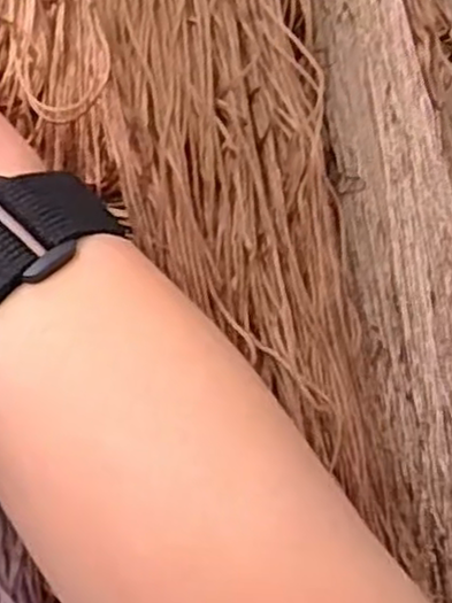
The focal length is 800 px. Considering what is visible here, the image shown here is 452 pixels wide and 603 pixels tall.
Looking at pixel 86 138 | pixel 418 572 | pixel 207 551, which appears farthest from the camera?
pixel 418 572

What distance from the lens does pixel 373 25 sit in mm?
301

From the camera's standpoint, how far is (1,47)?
23.9cm

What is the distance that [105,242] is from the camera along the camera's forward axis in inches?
7.76

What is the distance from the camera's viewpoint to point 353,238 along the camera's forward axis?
11.73 inches

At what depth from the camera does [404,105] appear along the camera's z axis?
300 mm

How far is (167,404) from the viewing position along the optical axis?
173mm

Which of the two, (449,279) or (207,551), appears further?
(449,279)

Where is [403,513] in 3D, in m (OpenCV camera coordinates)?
(0.063, 0.074, 0.289)

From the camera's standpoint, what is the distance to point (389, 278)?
296 millimetres

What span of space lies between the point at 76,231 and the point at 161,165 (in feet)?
0.127

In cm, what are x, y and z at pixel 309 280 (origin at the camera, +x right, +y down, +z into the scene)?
(2.5, -0.6, 23.5)

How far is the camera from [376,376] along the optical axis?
29.5cm

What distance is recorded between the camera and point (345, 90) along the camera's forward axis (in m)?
0.300

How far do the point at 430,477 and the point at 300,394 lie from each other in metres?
0.089

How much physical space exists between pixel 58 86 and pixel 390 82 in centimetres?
12.9

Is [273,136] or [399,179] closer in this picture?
[273,136]

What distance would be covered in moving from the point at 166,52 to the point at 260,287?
2.83 inches

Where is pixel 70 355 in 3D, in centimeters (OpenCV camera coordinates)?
(-3.3, 1.1, 17.9)

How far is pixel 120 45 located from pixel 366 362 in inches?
5.70

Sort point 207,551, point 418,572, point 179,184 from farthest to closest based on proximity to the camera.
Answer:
point 418,572
point 179,184
point 207,551
